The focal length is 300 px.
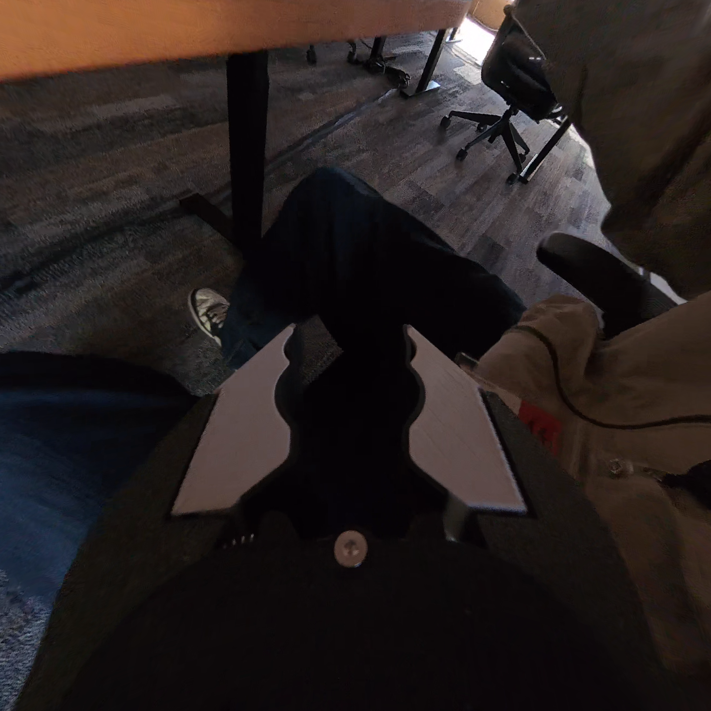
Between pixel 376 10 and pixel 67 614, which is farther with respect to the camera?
pixel 376 10

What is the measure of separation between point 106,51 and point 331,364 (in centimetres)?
26.7

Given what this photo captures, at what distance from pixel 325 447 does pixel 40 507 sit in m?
0.19

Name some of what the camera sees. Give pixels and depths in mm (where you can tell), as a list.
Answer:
- thin black cable (558,384)
- black armrest (588,269): 350 mm
- black table leg (246,154): 774 mm
- shoe (207,311): 865 mm
- tan jacket (615,423): 207 mm
- dark trouser leg (365,250): 333 mm

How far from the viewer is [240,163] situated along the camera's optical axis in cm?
79.5

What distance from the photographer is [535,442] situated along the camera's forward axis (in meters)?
0.08

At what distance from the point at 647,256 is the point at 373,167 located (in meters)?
1.63

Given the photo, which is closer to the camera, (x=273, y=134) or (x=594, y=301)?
(x=594, y=301)

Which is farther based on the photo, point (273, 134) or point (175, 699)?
point (273, 134)

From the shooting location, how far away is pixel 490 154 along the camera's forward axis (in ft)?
7.01

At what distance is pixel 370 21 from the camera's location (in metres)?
0.31

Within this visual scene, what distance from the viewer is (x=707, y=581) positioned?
0.13 meters

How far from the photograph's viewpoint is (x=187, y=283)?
945mm

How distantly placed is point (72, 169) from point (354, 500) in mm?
1437

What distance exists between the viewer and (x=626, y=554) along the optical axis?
0.16 metres

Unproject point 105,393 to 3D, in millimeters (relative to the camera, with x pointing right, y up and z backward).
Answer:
(-203, -31, -243)

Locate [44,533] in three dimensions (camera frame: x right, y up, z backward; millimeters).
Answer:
(-205, -117, -196)

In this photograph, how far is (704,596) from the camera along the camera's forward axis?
13.1 centimetres
